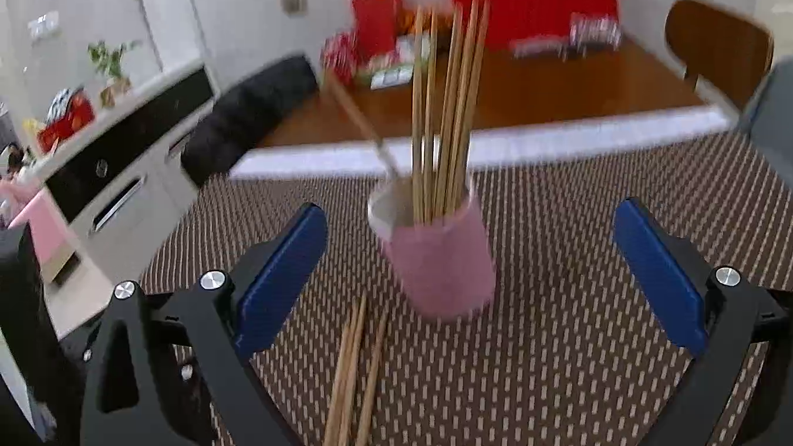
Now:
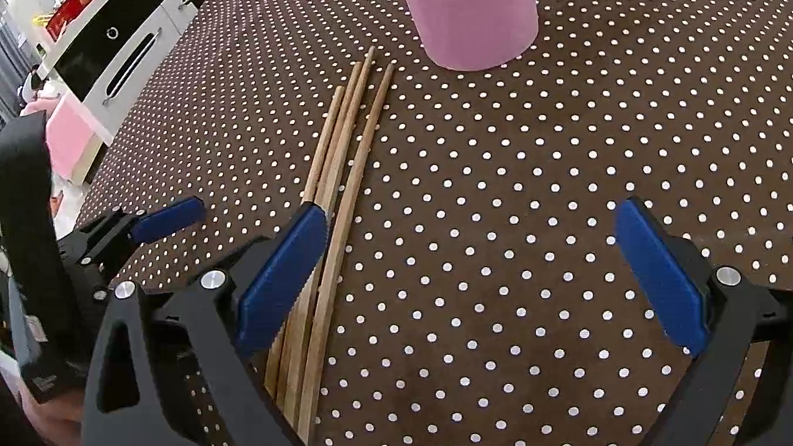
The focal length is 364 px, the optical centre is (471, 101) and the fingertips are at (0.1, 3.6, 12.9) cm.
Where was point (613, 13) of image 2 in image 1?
[562, 264]
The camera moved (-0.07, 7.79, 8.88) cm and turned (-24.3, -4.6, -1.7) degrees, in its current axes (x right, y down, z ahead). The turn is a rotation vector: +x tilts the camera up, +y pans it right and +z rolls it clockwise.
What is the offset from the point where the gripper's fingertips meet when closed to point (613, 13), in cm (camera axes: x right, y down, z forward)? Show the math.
In image 1: (562, 264)
Lens distortion: too large to triangulate
Estimated depth ~ 22.8 cm
Right of the camera ~ 9.7 cm
Down from the camera ~ -6.0 cm
From the fingertips = (right, down, depth) - fingertips = (9.7, -6.0, 22.8) - (0.1, 3.6, 12.9) = (9.6, -9.6, 9.9) cm
Between the fingers? no
